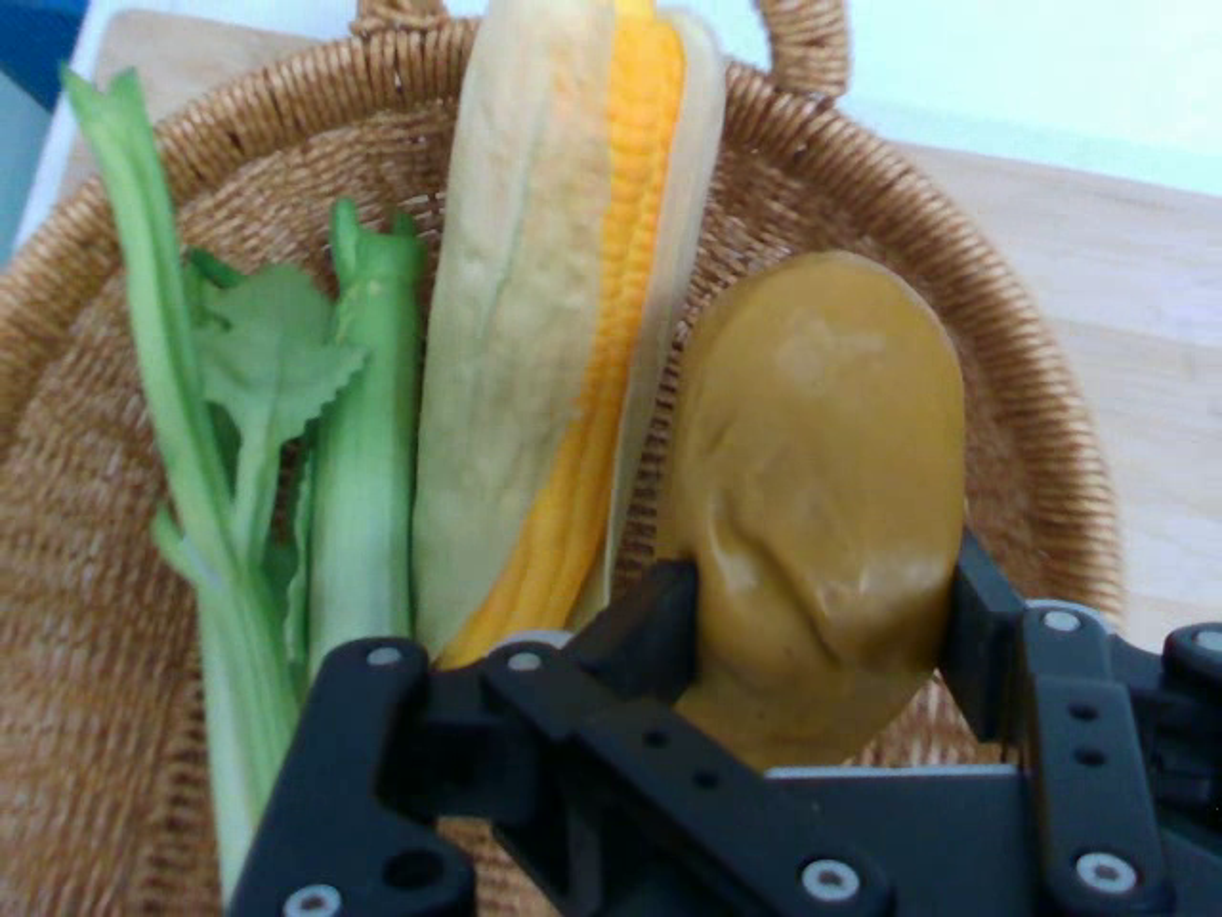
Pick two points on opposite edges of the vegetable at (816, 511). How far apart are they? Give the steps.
True span ≈ 4.7 cm
Opposite edges: (661, 511), (965, 511)
Apparent span = 965 - 661 = 304 px
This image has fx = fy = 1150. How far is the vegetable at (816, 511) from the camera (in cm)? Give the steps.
Distance = focal length × true span / apparent span = 1150 × 4.7 / 304 = 17.8 cm
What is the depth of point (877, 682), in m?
0.17
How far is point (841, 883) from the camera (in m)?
0.09
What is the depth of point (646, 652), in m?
0.16
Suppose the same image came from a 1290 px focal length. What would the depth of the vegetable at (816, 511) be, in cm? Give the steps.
Distance = focal length × true span / apparent span = 1290 × 4.7 / 304 = 19.9 cm
